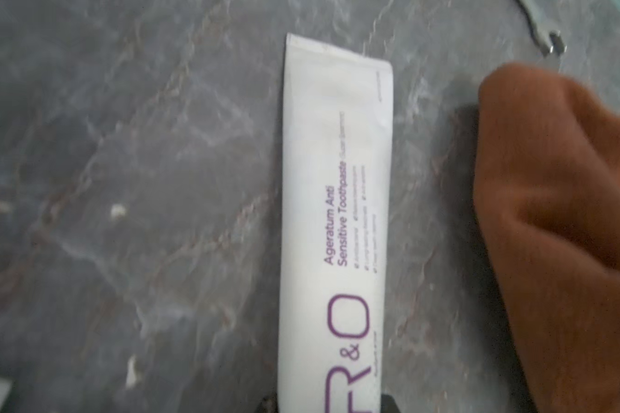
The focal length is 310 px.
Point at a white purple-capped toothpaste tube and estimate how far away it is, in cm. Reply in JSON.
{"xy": [338, 84], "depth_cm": 12.9}
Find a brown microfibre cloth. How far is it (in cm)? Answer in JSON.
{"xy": [605, 197], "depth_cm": 11.3}
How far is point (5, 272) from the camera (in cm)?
8.5
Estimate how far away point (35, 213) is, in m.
0.090
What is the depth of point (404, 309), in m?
0.120
